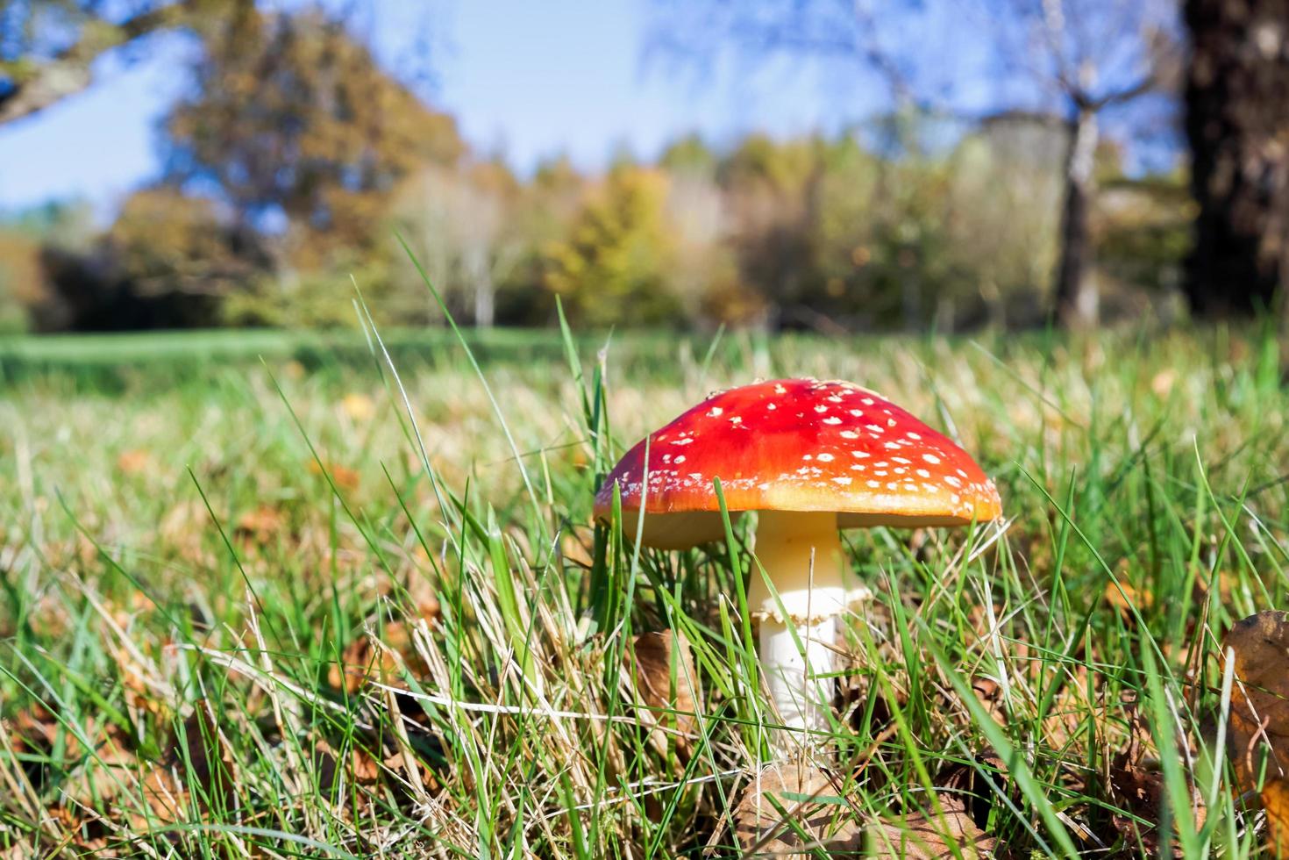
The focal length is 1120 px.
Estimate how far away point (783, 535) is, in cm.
34.5
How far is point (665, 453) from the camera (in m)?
0.328
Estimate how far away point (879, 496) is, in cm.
31.9
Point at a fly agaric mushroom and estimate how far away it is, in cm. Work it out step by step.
Position in the image: (797, 507)
Endpoints: (595, 507), (998, 503)
Apparent span = sqrt((998 - 595)^2 + (507 - 503)^2) = 403 px
True span: about 11.8 cm
Distance from the camera = focal length * true span / apparent span = 1120 * 11.8 / 403 = 32.8 cm
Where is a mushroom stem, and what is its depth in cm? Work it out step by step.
Position in the image: (800, 612)
Endpoints: (797, 513), (802, 741)
Apparent span = sqrt((802 - 797)^2 + (741 - 513)^2) = 228 px
True span: about 6.9 cm
Distance from the camera = focal length * true span / apparent span = 1120 * 6.9 / 228 = 33.9 cm
